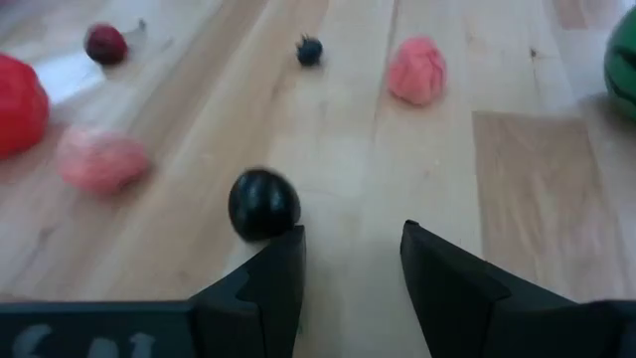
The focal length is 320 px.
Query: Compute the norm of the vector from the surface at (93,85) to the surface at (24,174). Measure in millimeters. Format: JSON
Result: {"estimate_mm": 66}
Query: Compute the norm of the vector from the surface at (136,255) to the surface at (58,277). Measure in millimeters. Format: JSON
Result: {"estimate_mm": 29}
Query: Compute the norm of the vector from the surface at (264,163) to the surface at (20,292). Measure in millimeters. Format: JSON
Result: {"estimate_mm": 101}
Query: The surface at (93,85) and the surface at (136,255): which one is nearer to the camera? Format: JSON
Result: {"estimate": "surface at (136,255)"}
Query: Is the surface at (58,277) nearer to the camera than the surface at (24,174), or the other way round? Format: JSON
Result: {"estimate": "surface at (58,277)"}
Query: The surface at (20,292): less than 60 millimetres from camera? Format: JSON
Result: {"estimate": false}
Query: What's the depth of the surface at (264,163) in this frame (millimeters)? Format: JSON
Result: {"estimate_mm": 142}
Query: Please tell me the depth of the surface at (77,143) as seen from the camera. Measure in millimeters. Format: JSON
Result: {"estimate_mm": 124}
